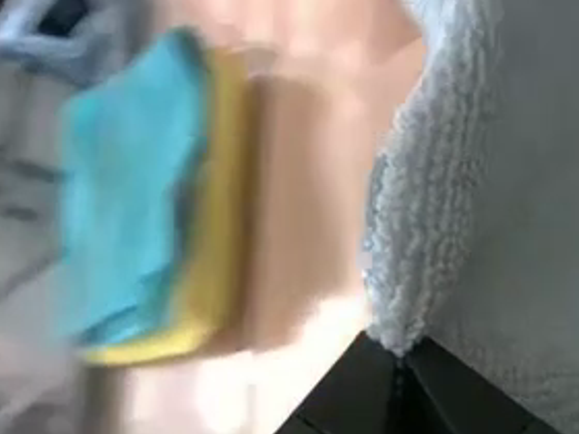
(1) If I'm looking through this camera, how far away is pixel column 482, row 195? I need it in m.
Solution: About 0.12 meters from the camera.
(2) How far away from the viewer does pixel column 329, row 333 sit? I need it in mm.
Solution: Pixel column 329, row 333 sits about 260 millimeters away.
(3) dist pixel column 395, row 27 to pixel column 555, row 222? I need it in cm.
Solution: Close to 17 centimeters.
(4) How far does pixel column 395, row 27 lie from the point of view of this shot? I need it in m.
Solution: Maybe 0.28 meters.
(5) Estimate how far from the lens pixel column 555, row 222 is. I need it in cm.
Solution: Pixel column 555, row 222 sits about 13 centimeters away.
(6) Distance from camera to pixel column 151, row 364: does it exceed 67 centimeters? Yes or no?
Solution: No.
